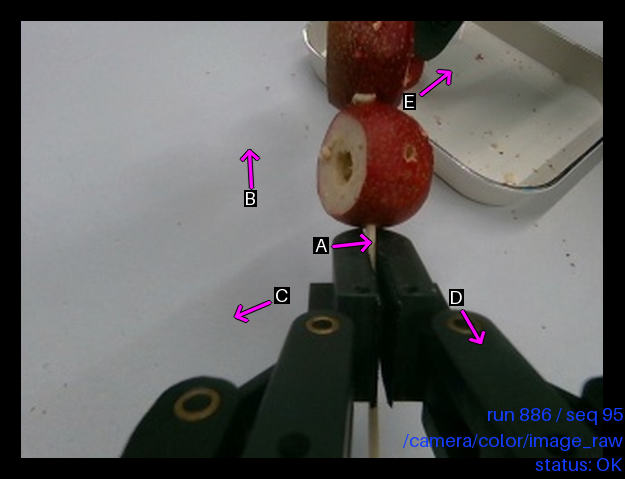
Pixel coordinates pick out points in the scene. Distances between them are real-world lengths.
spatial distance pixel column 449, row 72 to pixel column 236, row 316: 186 mm.
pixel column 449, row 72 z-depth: 225 mm.
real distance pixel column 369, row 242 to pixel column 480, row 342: 36 mm.
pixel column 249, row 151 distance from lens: 176 mm.
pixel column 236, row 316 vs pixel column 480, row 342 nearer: Pixel column 480, row 342.
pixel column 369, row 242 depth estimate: 91 mm.
